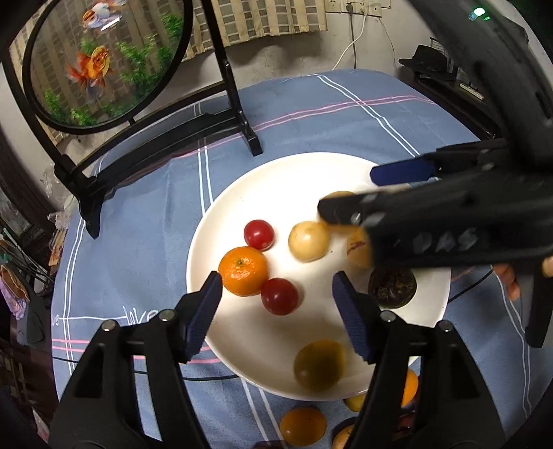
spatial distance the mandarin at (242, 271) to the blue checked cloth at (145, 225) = 7.6 inches
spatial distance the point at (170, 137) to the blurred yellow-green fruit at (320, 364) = 14.7 inches
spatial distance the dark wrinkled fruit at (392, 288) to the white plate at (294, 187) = 6.2 inches
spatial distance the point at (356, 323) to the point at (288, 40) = 41.2 inches
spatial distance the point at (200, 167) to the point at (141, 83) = 6.9 inches
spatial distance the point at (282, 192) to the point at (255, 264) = 4.0 inches
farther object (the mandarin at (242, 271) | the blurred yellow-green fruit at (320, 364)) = the mandarin
